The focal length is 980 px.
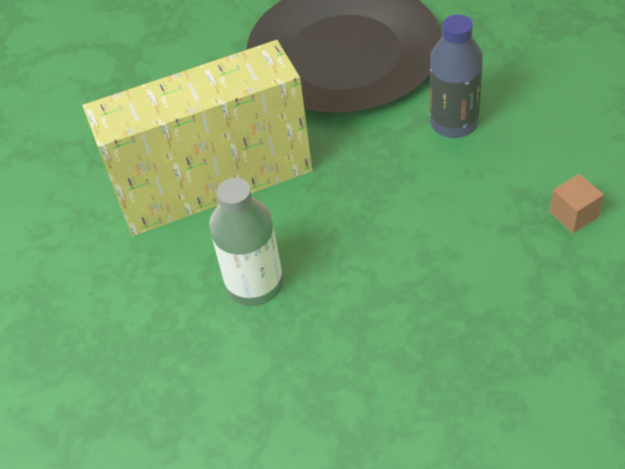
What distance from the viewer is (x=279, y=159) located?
103.3cm

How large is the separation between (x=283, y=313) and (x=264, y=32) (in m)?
0.406

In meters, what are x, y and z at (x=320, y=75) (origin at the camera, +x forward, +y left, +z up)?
(1.155, -0.010, 0.187)

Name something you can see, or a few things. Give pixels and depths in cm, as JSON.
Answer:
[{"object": "block", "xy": [576, 203], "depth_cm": 96.2}, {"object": "bottle", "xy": [455, 80], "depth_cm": 101.2}, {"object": "box", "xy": [202, 134], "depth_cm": 96.5}]

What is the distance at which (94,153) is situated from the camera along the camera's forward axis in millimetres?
1113

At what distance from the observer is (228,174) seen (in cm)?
102.0

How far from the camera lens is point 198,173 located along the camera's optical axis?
1002mm

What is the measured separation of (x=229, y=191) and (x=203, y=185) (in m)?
0.151

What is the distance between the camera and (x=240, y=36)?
47.96 inches

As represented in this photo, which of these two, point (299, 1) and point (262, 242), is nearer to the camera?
point (262, 242)

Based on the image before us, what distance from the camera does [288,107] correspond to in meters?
0.983

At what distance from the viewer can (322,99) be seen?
3.666 ft

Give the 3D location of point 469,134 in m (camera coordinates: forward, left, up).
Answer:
(1.079, -0.172, 0.110)

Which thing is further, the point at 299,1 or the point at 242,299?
the point at 299,1

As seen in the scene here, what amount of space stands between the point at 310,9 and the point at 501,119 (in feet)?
0.960

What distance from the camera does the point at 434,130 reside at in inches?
42.81

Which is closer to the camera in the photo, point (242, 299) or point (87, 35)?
point (242, 299)

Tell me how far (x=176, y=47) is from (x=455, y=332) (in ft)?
1.744
